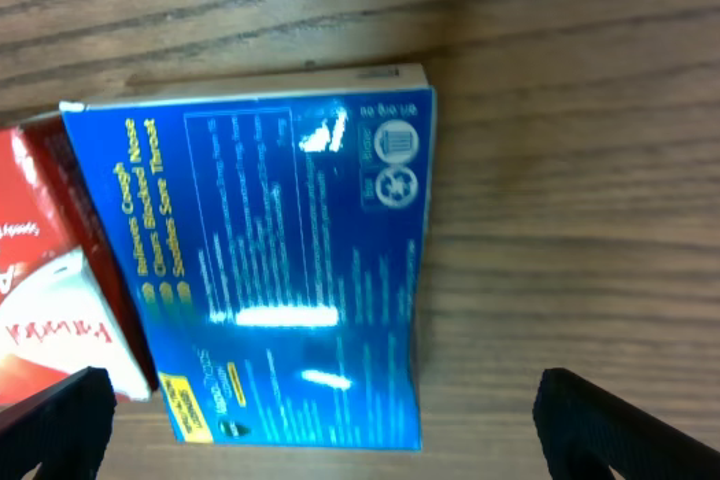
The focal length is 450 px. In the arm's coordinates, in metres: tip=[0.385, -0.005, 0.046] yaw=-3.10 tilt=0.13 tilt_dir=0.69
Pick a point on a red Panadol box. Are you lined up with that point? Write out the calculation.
Red Panadol box: at (0, 273)
Spot straight below the gripper: (327, 327)
Offset right in the image ≈ -0.093 m
Offset up in the image ≈ 0.006 m
Image right, in the arm's axes = (cos(yaw), sin(yaw)) = (cos(-3.10), sin(-3.10)) = (-0.999, -0.042)
Image up, in the arm's axes = (-sin(yaw), cos(yaw)) = (0.042, -0.999)
Move = offset right · image right + offset up · image up = -0.093 · (-0.999, -0.042) + 0.006 · (0.042, -0.999) = (0.093, -0.002) m
Goal = tip + move = (0.385, -0.005) + (0.093, -0.002) = (0.478, -0.007) m
Distance to move = √(0.093² + (-0.002)²) = 0.093 m
Lined up (within 0.02 m)? 0.093 ≥ 0.02, so no
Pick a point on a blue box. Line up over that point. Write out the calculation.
Blue box: at (259, 185)
Spot straight below the gripper: (327, 327)
Offset right in the image ≈ -0.015 m
Offset up in the image ≈ 0.037 m
Image right, in the arm's axes = (cos(yaw), sin(yaw)) = (cos(-3.10), sin(-3.10)) = (-0.999, -0.042)
Image up, in the arm's axes = (-sin(yaw), cos(yaw)) = (0.042, -0.999)
Move = offset right · image right + offset up · image up = -0.015 · (-0.999, -0.042) + 0.037 · (0.042, -0.999) = (0.017, -0.036) m
Goal = tip + move = (0.385, -0.005) + (0.017, -0.036) = (0.402, -0.041) m
Distance to move = √(0.017² + (-0.036)²) = 0.040 m
Lined up already (within 0.02 m)? 0.040 ≥ 0.02, so no
